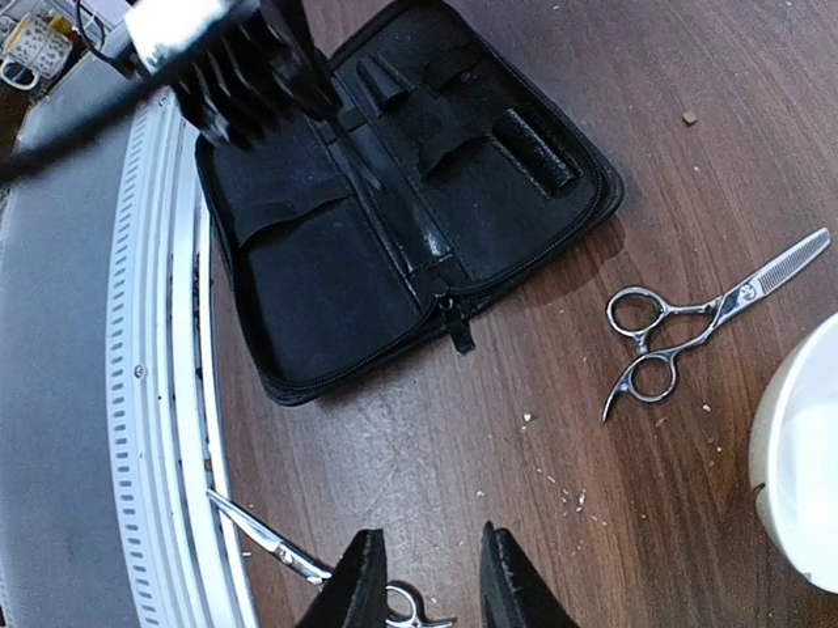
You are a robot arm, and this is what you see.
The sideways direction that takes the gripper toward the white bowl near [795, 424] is right.
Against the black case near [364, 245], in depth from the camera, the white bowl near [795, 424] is closer.
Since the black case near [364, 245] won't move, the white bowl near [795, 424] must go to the left in the image to meet it.
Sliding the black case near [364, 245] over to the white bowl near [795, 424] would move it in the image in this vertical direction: down.
